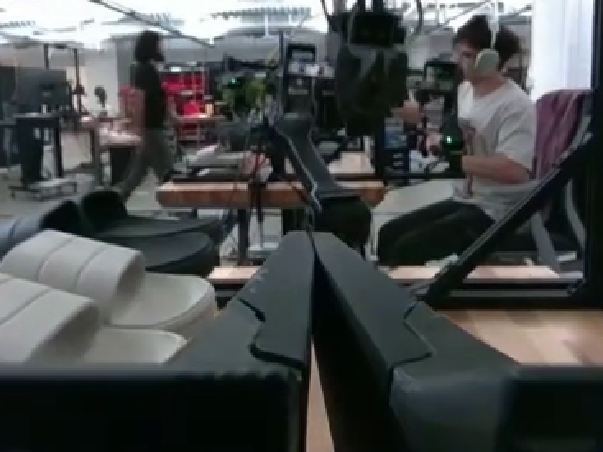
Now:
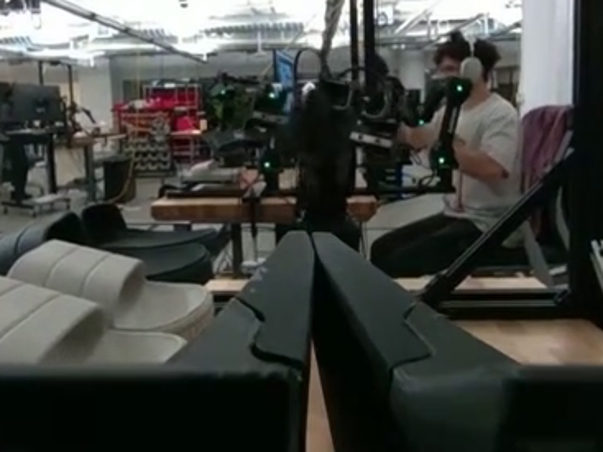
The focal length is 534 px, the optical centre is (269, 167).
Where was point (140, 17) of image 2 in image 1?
[146, 0]
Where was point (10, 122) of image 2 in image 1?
[17, 106]
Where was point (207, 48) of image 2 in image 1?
[214, 32]
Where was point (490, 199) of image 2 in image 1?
[501, 185]
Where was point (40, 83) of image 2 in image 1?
[46, 67]
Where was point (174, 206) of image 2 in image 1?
[180, 191]
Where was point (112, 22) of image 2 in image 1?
[118, 5]
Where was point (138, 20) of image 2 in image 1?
[144, 4]
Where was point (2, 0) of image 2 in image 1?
out of view
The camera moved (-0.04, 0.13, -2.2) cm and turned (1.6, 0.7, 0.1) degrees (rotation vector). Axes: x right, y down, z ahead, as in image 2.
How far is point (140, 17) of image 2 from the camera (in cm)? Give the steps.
In image 1: (146, 0)
Lens distortion: small
With the camera's turn undone = (146, 0) rotated by (-1.6, -0.7, -0.1) degrees = (140, 16)
Parallax in y = 16 - 17 = -1 px, too small to triangulate
Depth by eye ≈ 501.2 cm
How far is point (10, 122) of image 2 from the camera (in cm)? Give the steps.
In image 1: (17, 106)
Lens distortion: small
With the camera's turn undone = (17, 106) rotated by (-1.6, -0.7, -0.1) degrees = (10, 121)
Parallax in y = 121 - 122 = -1 px, too small to triangulate
Depth by eye ≈ 502.2 cm
